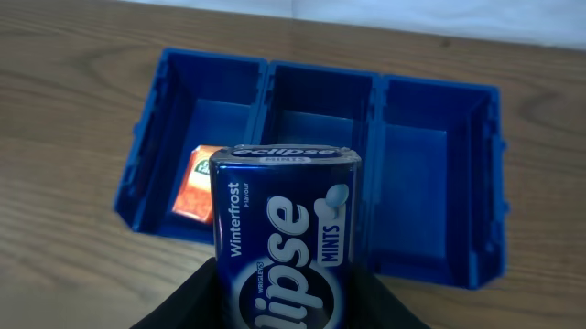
### I want to know how far the dark blue mint tin near (285, 242) is from the blue three-compartment tray near (430, 183). Report lengths in mm. Roughly is fine. Answer in a sentence.
As the crow flies, the dark blue mint tin near (285, 242) to the blue three-compartment tray near (430, 183) is 276 millimeters.

### Tell me how far it is between the orange candy box near (195, 197) and pixel (371, 63). Report lengths in mm. Roughly is fine. Answer in a sentence.
The vector from the orange candy box near (195, 197) to pixel (371, 63) has a length of 256 millimeters.

### What is the depth value of the orange candy box near (195, 197)? Report lengths in mm. Roughly is fine. Answer in a sentence.
The range from the camera to the orange candy box near (195, 197) is 272 millimeters.

### Need the closer of the blue three-compartment tray near (430, 183) and the dark blue mint tin near (285, 242) to the camera. Answer in a sentence.
Between the dark blue mint tin near (285, 242) and the blue three-compartment tray near (430, 183), the nearer to the camera turns out to be the dark blue mint tin.

### Determine whether pixel (395, 46) is positioned at a distance of less than 700 millimeters from the camera. True or false?
True

### How far into the scene is pixel (482, 165), counting from the camera? Report lengths in mm. Roughly is fine. Answer in a sentence.
Pixel (482, 165) lies at roughly 248 millimeters from the camera.

